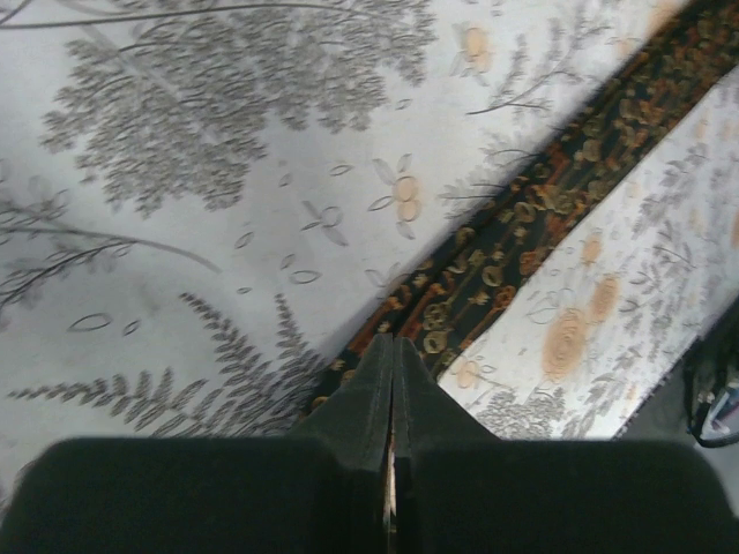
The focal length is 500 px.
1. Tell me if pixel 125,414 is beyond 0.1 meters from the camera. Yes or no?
yes
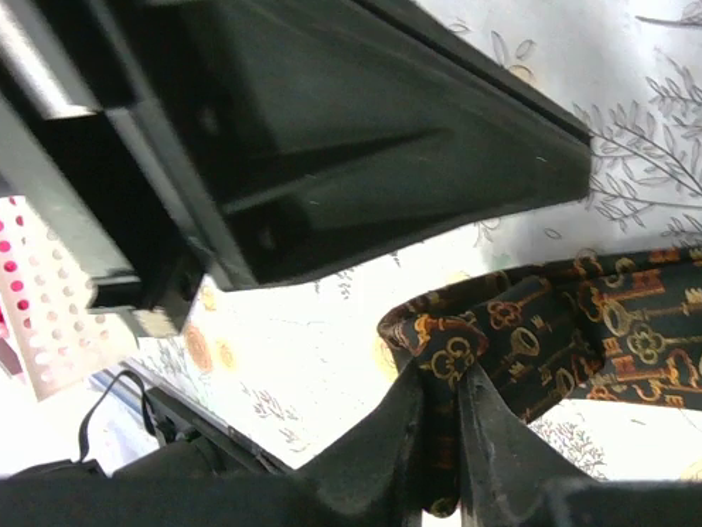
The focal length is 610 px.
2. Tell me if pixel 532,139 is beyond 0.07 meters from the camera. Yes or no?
yes
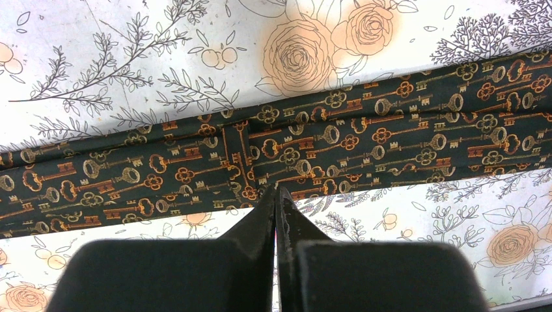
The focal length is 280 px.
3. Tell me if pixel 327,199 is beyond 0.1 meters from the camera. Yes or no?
yes
